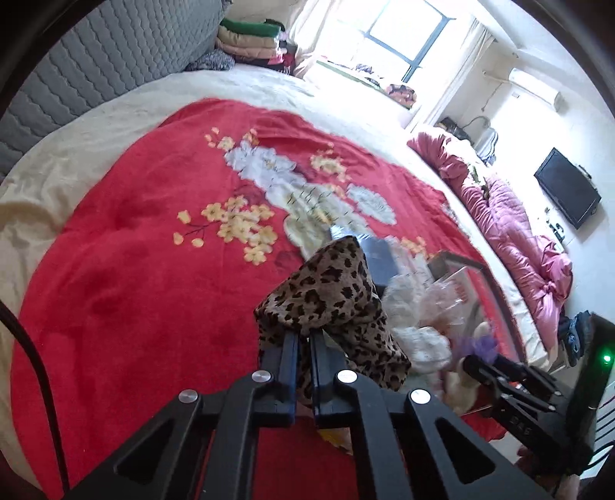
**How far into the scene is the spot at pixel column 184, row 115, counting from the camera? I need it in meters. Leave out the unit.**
0.346

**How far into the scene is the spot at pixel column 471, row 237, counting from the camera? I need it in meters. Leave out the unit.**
0.651

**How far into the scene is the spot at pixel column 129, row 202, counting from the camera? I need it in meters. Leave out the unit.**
0.205

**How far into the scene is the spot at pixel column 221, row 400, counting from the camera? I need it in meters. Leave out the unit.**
0.067

